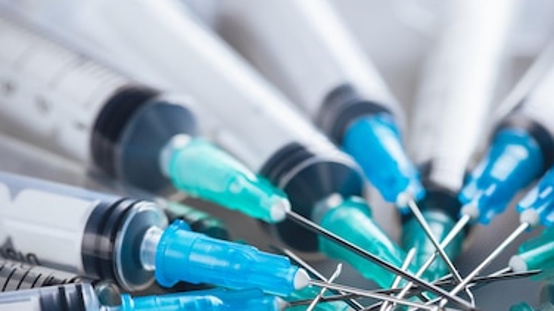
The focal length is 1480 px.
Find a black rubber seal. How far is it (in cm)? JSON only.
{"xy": [310, 186], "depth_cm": 19.5}
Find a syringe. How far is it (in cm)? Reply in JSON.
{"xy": [211, 81], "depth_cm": 21.3}
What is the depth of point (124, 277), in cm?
18.5
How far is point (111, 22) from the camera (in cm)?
22.4
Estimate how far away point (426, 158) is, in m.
0.202
